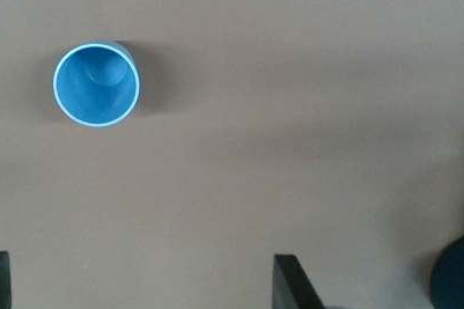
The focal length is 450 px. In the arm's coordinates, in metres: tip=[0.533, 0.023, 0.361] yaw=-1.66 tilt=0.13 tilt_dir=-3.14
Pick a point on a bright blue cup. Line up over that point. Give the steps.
Bright blue cup: pixel (97, 85)
Spot straight below the gripper: (158, 78)
Error right in the picture ≈ -0.069 m
Error up in the picture ≈ -0.005 m
Picture right, in the arm's axes = (cos(yaw), sin(yaw)) = (cos(-1.66), sin(-1.66)) = (-0.089, -0.996)
Picture up, in the arm's axes = (-sin(yaw), cos(yaw)) = (0.996, -0.089)
Move = error right * picture right + error up * picture up = -0.069 * (-0.089, -0.996) + (-0.005) * (0.996, -0.089) = (0.001, 0.069) m
Goal = tip + move = (0.533, 0.023) + (0.001, 0.069) = (0.534, 0.092) m
Length of the move = sqrt(0.001^2 + 0.069^2) = 0.069 m
Lined up before moving (within 0.02 m)? 0.069 >= 0.02, so no
